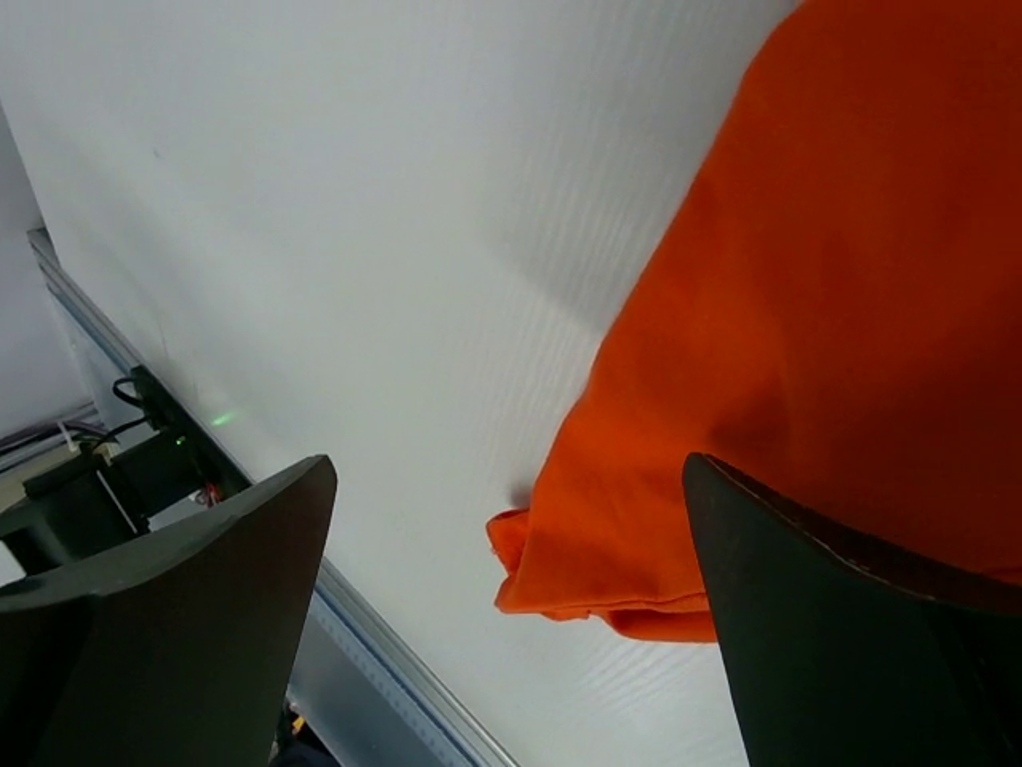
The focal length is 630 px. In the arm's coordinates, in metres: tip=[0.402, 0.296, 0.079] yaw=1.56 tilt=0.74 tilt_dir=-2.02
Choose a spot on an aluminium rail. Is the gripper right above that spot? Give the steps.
Aluminium rail: at (377, 663)
Going straight down, the gripper lands at: (605, 388)
Offset right in the image: about -0.209 m
Offset up in the image: about -0.377 m
Image right, in the arm's axes = (cos(yaw), sin(yaw)) = (cos(1.56), sin(1.56)) = (0.011, 1.000)
Image up, in the arm's axes = (-sin(yaw), cos(yaw)) = (-1.000, 0.011)
Move = offset right * image right + offset up * image up = -0.209 * (0.011, 1.000) + (-0.377) * (-1.000, 0.011) = (0.375, -0.213) m
Target = tip + move = (0.402, 0.296) + (0.375, -0.213) = (0.777, 0.083) m
Length of the move = sqrt(0.375^2 + (-0.213)^2) = 0.431 m
Lined up (within 0.02 m)? 0.431 >= 0.02, so no
